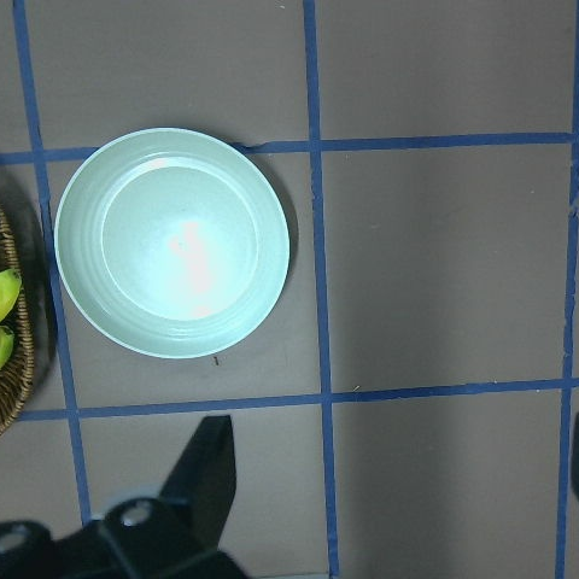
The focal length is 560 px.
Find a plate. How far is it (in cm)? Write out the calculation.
Pixel: (171, 229)
Edge pixels: (54, 243), (288, 243)
Size in the image = 288 − 54 = 234 px
Physical size ≈ 19.5 cm
Distance = focal length × physical size ÷ size in the image = 560 × 19.5 ÷ 234 = 46.7 cm
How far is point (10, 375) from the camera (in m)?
0.493
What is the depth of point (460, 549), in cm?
58.5
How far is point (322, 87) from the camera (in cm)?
49.1
